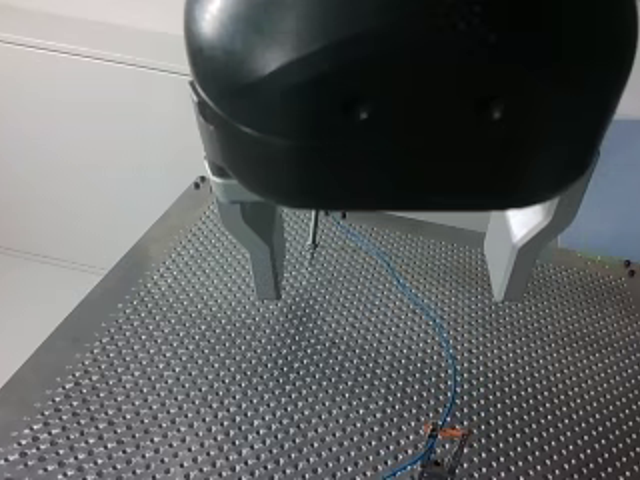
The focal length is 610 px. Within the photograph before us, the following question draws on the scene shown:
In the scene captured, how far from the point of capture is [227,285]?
2.831ft

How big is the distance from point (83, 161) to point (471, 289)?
4.083 feet

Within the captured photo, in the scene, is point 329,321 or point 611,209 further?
point 611,209

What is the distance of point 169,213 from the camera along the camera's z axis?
1.01m

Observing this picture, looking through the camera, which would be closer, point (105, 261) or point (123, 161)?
point (123, 161)

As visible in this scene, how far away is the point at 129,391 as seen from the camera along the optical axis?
680 mm

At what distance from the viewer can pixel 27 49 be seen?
158.7 cm

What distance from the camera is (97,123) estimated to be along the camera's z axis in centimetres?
165.9

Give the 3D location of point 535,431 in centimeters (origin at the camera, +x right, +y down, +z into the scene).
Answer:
(24.8, 22.1, 68.9)

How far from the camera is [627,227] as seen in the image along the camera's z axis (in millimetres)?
1171

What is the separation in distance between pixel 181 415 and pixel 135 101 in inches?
44.66

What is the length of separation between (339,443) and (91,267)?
1.50 meters

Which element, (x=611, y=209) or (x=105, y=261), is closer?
(x=611, y=209)

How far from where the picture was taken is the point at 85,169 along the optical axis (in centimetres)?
175.0

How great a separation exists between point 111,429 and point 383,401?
11.75 inches

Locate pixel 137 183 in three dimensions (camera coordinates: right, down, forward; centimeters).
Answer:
(-51.3, -15.9, 173.6)

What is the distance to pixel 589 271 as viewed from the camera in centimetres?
100.1
